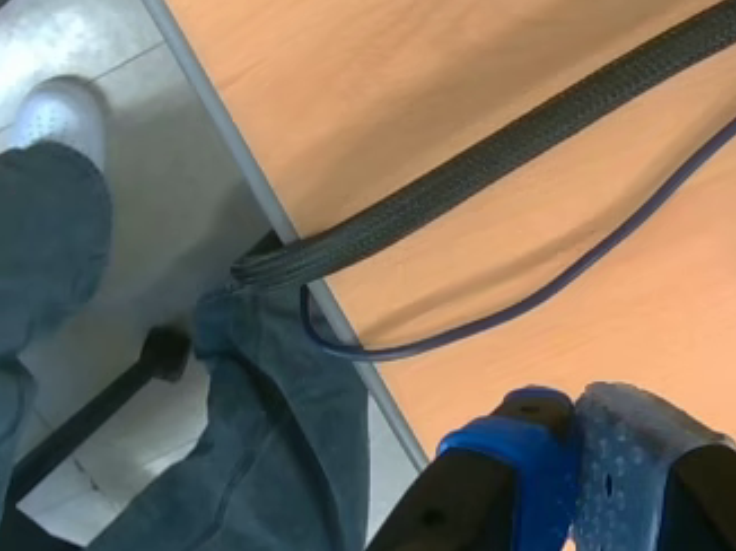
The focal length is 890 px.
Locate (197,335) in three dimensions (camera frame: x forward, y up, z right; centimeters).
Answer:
(114.3, -7.8, -20.8)

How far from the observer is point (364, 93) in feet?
1.133

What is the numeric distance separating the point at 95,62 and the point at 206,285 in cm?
28.4

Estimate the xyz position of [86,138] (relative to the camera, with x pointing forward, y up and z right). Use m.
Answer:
(1.080, 0.149, -0.312)

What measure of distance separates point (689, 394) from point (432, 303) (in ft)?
0.404

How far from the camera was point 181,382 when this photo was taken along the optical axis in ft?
3.940

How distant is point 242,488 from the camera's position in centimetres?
84.0

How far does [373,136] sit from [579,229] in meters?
0.089

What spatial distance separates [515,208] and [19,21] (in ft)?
2.893

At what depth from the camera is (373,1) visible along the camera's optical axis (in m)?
0.334

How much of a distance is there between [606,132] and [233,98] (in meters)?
0.141

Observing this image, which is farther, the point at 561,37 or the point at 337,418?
the point at 337,418

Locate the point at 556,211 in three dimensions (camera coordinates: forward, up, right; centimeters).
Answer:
(35.5, 2.6, 7.6)

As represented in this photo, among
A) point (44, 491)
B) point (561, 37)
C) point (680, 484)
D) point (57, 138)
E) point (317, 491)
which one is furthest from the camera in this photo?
point (44, 491)

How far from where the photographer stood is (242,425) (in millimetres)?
904

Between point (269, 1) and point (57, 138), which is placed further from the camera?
point (57, 138)

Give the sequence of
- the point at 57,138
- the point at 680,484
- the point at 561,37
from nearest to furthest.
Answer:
the point at 680,484 < the point at 561,37 < the point at 57,138

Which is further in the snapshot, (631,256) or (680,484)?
(631,256)

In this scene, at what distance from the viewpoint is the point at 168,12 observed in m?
0.341

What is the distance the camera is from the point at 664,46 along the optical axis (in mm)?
307

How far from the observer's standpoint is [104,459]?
1.253 metres

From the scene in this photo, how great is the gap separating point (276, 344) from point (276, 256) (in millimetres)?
678

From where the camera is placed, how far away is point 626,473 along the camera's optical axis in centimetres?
10.8
